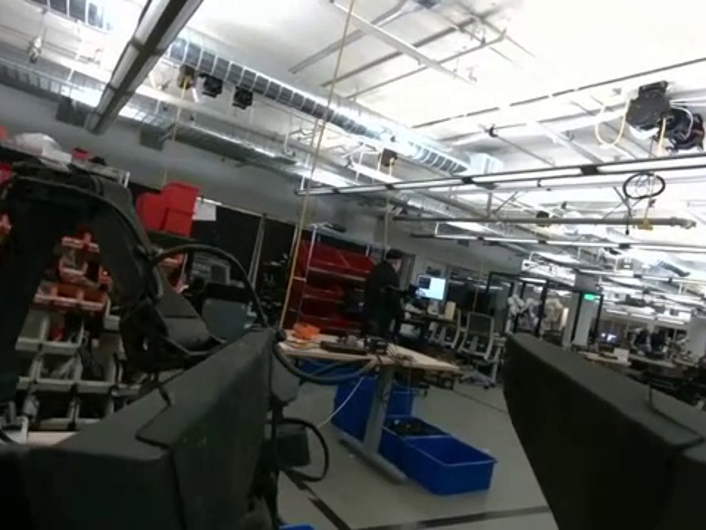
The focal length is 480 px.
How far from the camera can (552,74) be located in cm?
354.5

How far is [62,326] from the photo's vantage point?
1970 mm

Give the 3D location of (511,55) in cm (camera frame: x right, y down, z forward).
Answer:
(111.6, -148.4, 340.4)

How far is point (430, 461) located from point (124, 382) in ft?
5.795

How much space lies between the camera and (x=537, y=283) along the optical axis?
547.7 centimetres

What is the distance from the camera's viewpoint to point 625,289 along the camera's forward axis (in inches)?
205.94

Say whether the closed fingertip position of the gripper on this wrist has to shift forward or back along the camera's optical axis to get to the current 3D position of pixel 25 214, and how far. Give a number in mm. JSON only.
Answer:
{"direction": "forward", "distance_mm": 392}

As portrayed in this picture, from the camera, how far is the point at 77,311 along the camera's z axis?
1.979m

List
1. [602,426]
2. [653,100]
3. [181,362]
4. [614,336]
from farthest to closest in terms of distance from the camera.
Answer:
[614,336] → [653,100] → [181,362] → [602,426]

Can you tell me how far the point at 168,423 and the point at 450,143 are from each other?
5100 millimetres

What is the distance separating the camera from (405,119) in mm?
4673

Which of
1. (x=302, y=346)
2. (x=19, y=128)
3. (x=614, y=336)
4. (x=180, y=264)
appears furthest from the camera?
(x=614, y=336)

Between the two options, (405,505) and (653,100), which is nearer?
(405,505)

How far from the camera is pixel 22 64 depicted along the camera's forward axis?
3982 millimetres

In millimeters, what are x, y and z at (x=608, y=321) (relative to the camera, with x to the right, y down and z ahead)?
(2746, 612, 5203)

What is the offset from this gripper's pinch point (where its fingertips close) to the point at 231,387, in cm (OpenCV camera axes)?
(-2.7, 0.1, -3.3)

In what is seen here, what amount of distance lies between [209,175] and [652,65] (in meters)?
4.071

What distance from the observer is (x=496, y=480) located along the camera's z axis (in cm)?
314.9

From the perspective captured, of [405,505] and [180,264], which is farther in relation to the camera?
[405,505]

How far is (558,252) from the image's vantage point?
18.208 feet

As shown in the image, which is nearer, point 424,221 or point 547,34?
point 547,34

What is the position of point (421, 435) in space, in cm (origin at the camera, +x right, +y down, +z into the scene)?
(46.1, 115.6, 324.5)

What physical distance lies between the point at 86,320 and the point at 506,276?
4.597 m

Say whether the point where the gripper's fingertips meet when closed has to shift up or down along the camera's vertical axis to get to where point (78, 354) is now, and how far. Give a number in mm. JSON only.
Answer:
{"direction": "down", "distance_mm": 366}

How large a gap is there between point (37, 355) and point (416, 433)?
7.665ft

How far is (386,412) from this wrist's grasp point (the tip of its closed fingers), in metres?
3.159

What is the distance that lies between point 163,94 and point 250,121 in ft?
2.857
